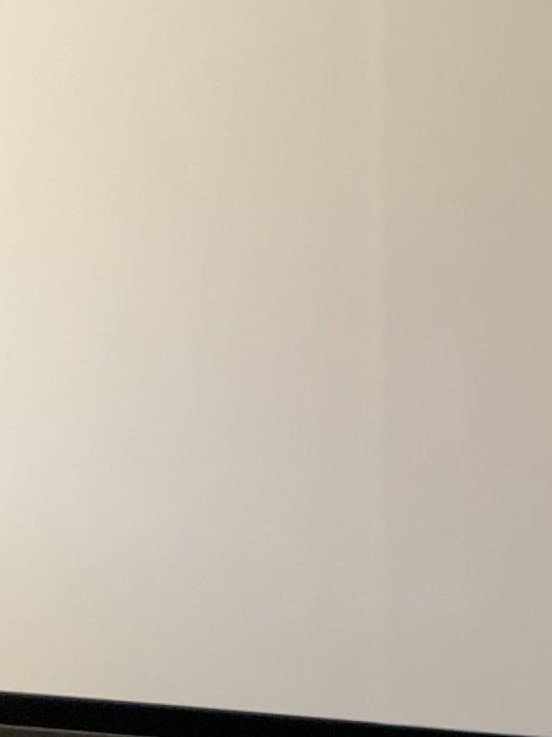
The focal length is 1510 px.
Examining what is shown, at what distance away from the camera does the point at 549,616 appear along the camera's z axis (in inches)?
104

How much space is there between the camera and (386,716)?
273 centimetres

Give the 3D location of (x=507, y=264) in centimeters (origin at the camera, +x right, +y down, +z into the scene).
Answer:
(37, -17, 248)

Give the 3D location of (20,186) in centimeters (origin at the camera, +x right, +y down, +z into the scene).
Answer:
(-43, -31, 253)

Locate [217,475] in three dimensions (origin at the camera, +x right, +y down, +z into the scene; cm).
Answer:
(-10, 18, 264)

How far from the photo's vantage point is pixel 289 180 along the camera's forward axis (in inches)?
97.8

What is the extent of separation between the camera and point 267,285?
2536 mm

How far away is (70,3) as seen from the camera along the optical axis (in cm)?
244

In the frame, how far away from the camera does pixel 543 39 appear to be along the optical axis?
237 centimetres

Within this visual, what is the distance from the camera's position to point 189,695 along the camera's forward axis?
277cm

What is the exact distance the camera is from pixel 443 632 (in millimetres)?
2668

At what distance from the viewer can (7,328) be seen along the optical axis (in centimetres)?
261
